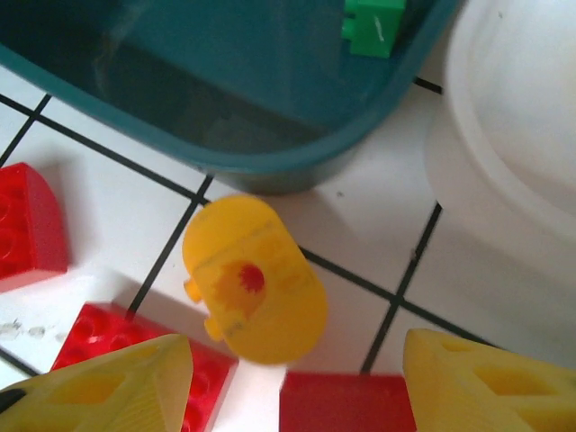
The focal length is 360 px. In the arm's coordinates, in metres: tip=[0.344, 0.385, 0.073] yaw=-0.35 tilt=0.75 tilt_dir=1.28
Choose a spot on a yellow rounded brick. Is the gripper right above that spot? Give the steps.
Yellow rounded brick: pixel (256, 288)
Going straight down, the gripper lands at: (300, 345)
Gap right in the image ≈ -0.014 m
Gap up in the image ≈ 0.019 m
Image right, in the arm's axes = (cos(yaw), sin(yaw)) = (cos(-0.35), sin(-0.35)) = (0.939, -0.343)
Image up, in the arm's axes = (-sin(yaw), cos(yaw)) = (0.343, 0.939)
Move = gap right * image right + gap up * image up = -0.014 * (0.939, -0.343) + 0.019 * (0.343, 0.939) = (-0.007, 0.023) m
Target = tip + move = (0.344, 0.385) + (-0.007, 0.023) = (0.337, 0.408) m
Distance to move = sqrt((-0.007)^2 + 0.023^2) = 0.024 m
Lined up (within 0.02 m)? 0.024 >= 0.02, so no
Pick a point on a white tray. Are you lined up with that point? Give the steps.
White tray: pixel (513, 135)
Going straight down, the gripper lands at: (300, 345)
Gap right in the image ≈ 0.099 m
Gap up in the image ≈ 0.087 m
Image right, in the arm's axes = (cos(yaw), sin(yaw)) = (cos(-0.35), sin(-0.35)) = (0.939, -0.343)
Image up, in the arm's axes = (-sin(yaw), cos(yaw)) = (0.343, 0.939)
Move = gap right * image right + gap up * image up = 0.099 * (0.939, -0.343) + 0.087 * (0.343, 0.939) = (0.123, 0.048) m
Target = tip + move = (0.344, 0.385) + (0.123, 0.048) = (0.467, 0.433) m
Distance to move = sqrt(0.123^2 + 0.048^2) = 0.132 m
Lined up (within 0.02 m)? 0.132 >= 0.02, so no
